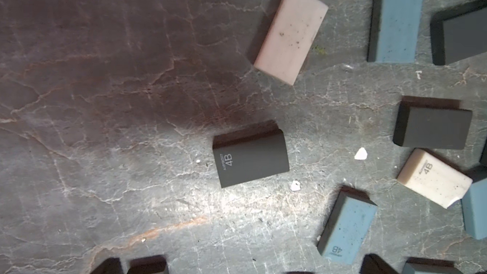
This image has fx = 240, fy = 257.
<question>A scan reads the image's pixels row by row starting from the top. Which does it reach first, the white eraser near column 426, row 174 or the blue eraser near column 397, row 1?</question>
<answer>the blue eraser</answer>
<question>If this photo were rotated 180 degrees, would the white eraser near column 426, row 174 end up right of centre?</question>
<answer>no</answer>
